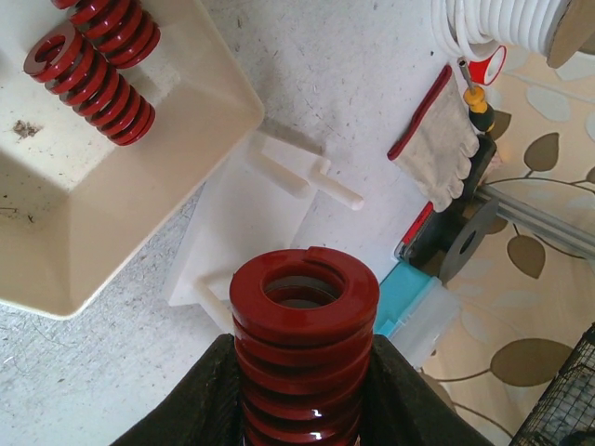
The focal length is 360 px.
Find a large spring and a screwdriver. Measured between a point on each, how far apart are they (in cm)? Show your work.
Large spring: at (62, 60), depth ≈ 15.3 cm
Screwdriver: at (482, 115), depth ≈ 54.0 cm
Gap across the image ≈ 38.4 cm
Depth gap = 54.0 - 15.3 = 38.7 cm
Straight-line distance = √(gap across the image² + depth gap²) = √(38.4² + 38.7²) = 54.5 cm
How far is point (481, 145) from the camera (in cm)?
62.2
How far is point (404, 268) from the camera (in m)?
0.675
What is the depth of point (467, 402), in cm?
67.4
